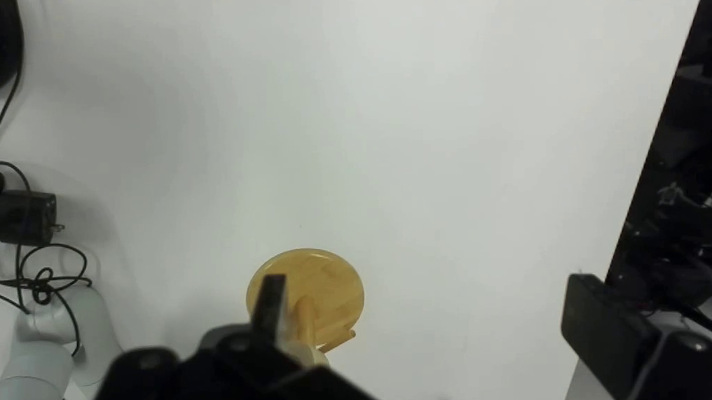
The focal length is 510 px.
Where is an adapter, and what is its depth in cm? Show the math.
Position in the image: (26, 218)
Edge pixels: (26, 245), (31, 191)
Size in pixels = sqrt((31 - 26)**2 + (245 - 191)**2) = 54 px
Real size ~ 6.9 cm
Distance from the camera = focal length * real size / size in pixels = 510 * 6.9 / 54 = 65.2 cm
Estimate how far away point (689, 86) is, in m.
1.038
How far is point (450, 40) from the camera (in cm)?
57.7
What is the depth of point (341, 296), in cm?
72.1
